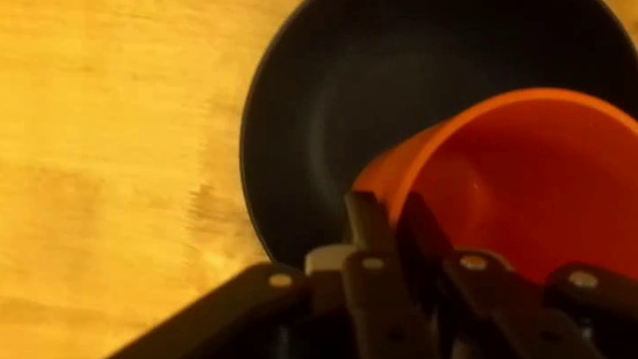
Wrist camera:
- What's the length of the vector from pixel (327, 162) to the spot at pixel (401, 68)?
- 6.0 cm
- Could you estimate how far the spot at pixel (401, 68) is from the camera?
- 33.0 cm
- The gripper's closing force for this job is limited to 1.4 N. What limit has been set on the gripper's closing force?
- 1.4 N
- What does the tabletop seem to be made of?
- It seems to be made of wood.
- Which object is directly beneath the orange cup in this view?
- A black plate
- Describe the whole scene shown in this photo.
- A dark gripper is at an orange cup tipped on its side over a round black plate. The plate rests on a light, yellowish wooden table, and the view is slightly blurry.
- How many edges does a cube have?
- A cube has 12 edges.
